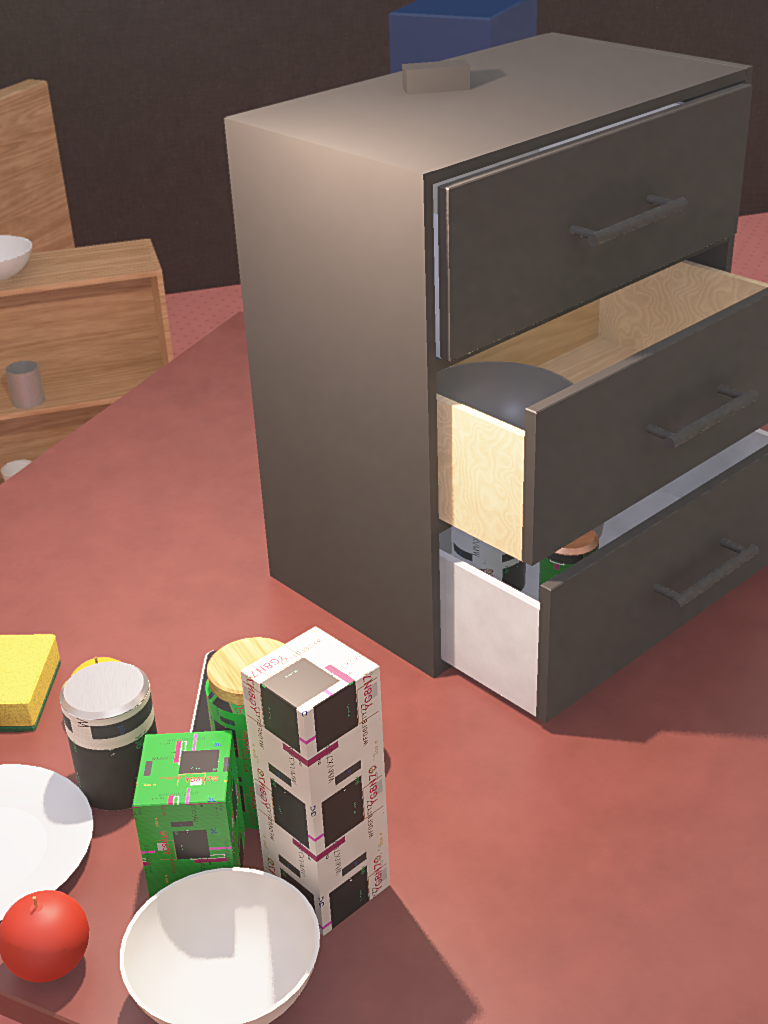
Input: Check whether the block at [436, 76] lies at a greater depth than the bowl at [220, 949].
Output: Yes.
Input: What's the depth to the box at [319, 772]?
Output: Roughly 91.4 cm from the viewpoint.
Input: Please report the distance between the lens and the can at [107, 730].
Output: Its depth is about 106.4 cm.
Input: Which has the lower depth value, the surface at [709, 474] or the surface at [445, 352]?
Output: The surface at [445, 352] is nearer the lens.
Input: So how far away from us is the surface at [47, 358] in this picture?
Output: The depth is 272.6 cm.
Input: Looking at this photo, what's the depth of the surface at [48, 867]?
Output: I'd say 105.0 cm.
Input: What depth would a depth sensor at the camera report for the surface at [711, 558]?
Output: Maybe 127.9 cm.
